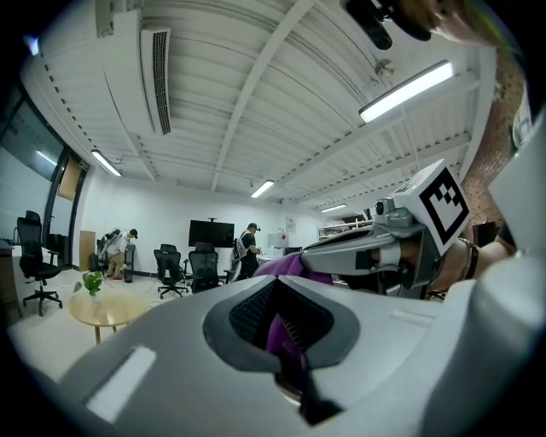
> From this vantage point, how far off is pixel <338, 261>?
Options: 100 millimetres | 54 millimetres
100 millimetres
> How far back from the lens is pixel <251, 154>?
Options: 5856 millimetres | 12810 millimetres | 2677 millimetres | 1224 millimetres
2677 millimetres
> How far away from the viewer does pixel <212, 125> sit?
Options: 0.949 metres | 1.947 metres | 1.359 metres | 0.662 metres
1.947 metres
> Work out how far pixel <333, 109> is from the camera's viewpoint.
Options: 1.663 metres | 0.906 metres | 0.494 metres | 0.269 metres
1.663 metres
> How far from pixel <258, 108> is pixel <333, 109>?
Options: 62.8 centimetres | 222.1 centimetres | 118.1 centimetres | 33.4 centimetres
118.1 centimetres
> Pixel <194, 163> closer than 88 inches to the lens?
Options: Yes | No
No
